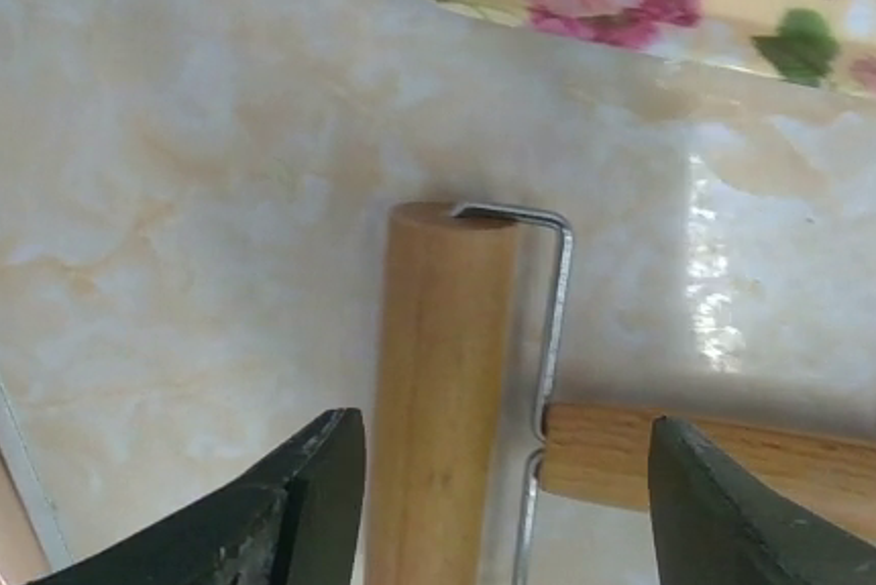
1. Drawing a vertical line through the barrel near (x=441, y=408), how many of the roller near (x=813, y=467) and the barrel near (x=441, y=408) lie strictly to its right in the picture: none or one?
one
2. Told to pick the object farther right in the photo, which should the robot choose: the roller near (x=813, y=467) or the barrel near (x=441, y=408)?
the roller
